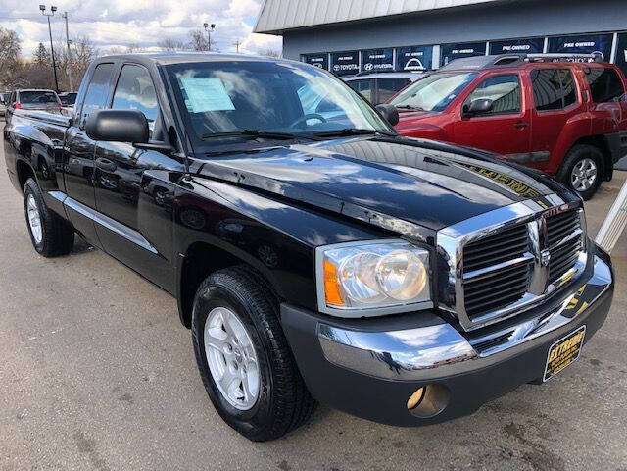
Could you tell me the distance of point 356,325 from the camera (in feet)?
6.75

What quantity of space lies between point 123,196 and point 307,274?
179 cm

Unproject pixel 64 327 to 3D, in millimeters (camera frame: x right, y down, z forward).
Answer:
(-1765, 649, 3959)

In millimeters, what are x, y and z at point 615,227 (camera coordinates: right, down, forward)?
(2574, -71, 4762)

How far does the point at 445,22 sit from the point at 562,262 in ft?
41.7

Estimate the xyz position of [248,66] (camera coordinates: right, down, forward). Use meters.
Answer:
(-0.41, -1.07, 3.54)

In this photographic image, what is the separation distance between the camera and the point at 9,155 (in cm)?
597

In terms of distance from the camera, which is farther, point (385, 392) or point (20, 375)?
point (20, 375)

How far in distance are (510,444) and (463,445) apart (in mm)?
218

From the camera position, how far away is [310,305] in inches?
84.2

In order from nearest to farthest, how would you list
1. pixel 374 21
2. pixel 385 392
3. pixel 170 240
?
1. pixel 385 392
2. pixel 170 240
3. pixel 374 21

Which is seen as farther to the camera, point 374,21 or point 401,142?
point 374,21

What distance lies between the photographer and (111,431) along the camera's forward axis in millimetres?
2746

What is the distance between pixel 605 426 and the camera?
8.87 ft

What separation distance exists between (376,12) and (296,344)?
14.2 meters

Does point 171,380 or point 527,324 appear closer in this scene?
point 527,324

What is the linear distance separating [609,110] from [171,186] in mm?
7336

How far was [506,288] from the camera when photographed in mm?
2252

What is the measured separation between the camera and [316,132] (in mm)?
3393

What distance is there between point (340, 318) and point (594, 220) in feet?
19.5

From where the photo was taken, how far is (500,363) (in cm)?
210

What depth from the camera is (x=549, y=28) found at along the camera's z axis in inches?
471

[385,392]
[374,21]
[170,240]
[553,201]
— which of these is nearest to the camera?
[385,392]
